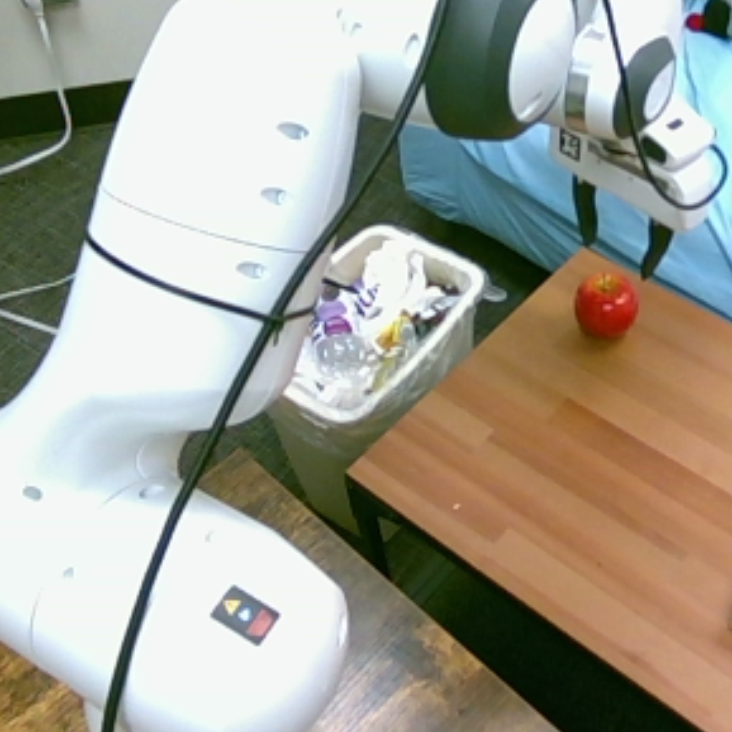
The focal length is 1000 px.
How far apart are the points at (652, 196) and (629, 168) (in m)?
0.039
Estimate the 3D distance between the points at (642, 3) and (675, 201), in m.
0.208
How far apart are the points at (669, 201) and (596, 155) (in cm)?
10.4
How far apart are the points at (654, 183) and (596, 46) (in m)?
0.196
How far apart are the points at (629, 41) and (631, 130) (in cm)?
7.6
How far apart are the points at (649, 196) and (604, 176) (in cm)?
6.5
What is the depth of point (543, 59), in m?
0.498
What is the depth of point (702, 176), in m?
0.994
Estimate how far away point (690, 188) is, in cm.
98.7
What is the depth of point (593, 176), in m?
1.088
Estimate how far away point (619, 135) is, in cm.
89.3
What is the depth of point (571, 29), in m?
0.511
